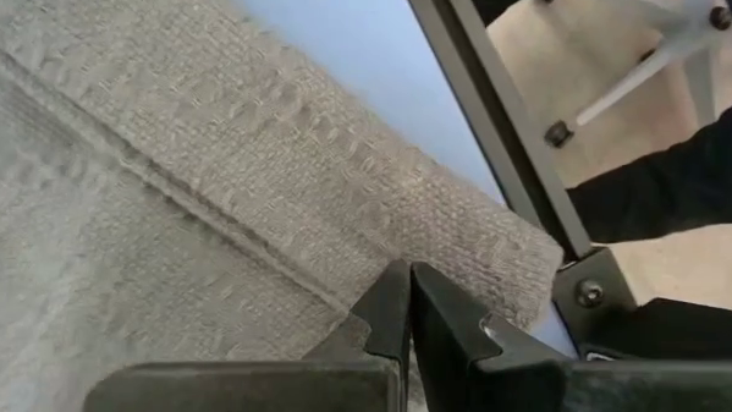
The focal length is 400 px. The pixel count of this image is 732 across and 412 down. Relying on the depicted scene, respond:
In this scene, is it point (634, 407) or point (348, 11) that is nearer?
point (634, 407)

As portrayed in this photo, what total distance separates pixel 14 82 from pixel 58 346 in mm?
69

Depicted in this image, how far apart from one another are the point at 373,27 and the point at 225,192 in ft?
0.212

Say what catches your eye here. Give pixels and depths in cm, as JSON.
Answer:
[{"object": "cloth", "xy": [161, 172], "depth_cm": 10.4}]

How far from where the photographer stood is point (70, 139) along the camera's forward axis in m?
0.103

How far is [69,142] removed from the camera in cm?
10.3

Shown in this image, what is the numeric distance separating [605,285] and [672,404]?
0.314 ft

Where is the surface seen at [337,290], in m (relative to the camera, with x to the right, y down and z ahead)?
(-0.008, 0.023, 0.107)

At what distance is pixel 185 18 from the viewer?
0.105 m

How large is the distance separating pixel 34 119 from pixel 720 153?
64.1 centimetres

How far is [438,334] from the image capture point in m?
0.075

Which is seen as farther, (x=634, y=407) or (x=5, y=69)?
(x=5, y=69)

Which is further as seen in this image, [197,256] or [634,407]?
[197,256]

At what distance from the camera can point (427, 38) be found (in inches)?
4.73

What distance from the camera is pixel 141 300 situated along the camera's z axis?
0.345 feet

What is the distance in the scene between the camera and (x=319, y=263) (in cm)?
10.7

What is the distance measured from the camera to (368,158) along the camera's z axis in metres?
0.106

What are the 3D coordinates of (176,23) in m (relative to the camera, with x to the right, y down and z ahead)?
(-0.050, -0.048, 0.105)
